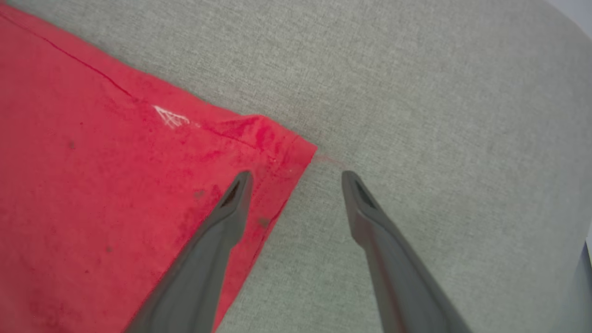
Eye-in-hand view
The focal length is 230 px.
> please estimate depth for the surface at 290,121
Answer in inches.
Approx. 5.4 inches.
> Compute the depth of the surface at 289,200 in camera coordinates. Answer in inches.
Approx. 5.4 inches.
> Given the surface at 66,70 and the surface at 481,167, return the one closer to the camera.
The surface at 66,70.
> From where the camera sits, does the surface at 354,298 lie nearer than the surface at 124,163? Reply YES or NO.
NO.
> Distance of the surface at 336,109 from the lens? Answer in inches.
Approx. 5.5 inches.
